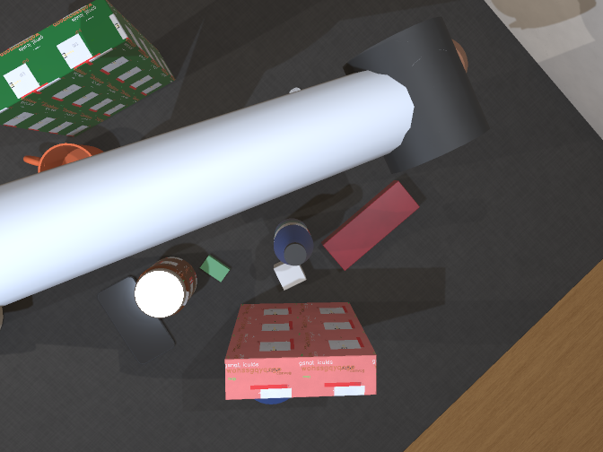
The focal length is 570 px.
- lens-to-box seen at <68, 74> distance (cm): 67
- sensor-to-spot at <418, 246> distance (cm): 100
- proximity winner the block seen at <289, 274> vs the bottle seen at <292, 242>: bottle
- the spot at <133, 330>/the spot at <392, 88> closer to camera: spot at <392, 88>
- foreground pick, the spot at <458, 417> vs the spot at <116, 128>: spot at <116, 128>
